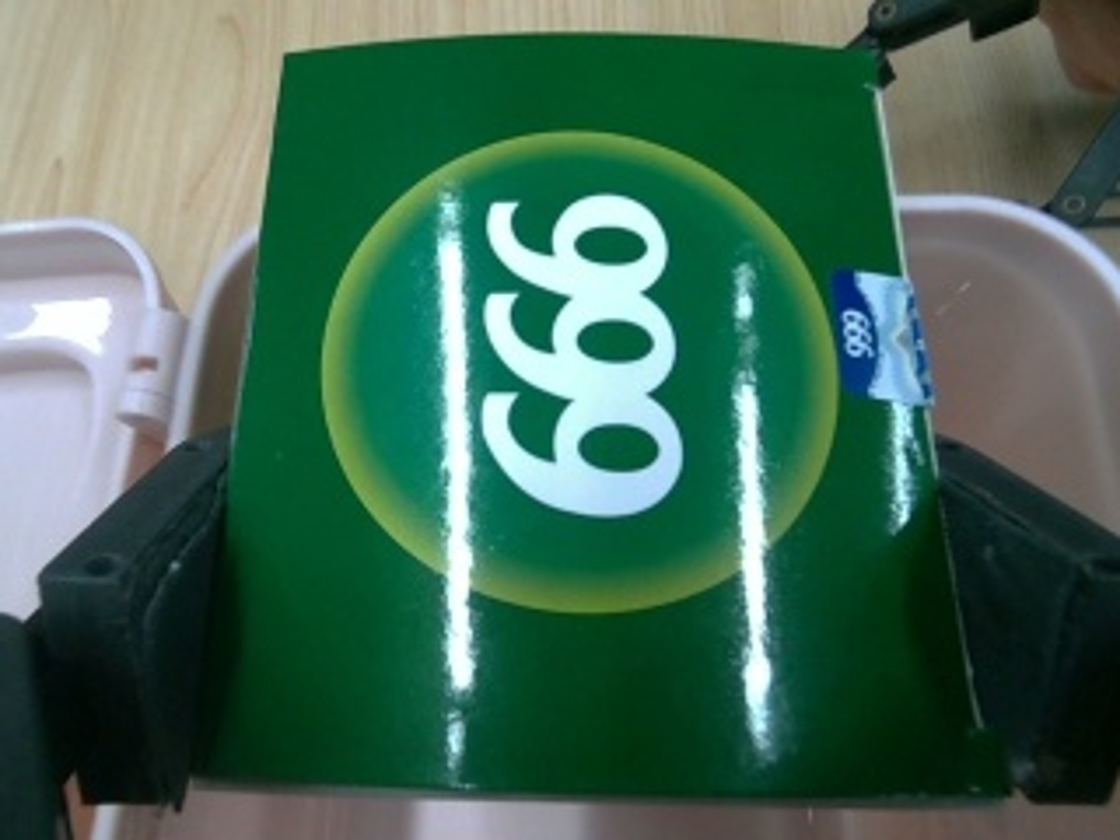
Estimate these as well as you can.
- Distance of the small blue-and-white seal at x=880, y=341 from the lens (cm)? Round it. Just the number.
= 7
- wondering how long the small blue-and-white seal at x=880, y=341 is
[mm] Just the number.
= 13
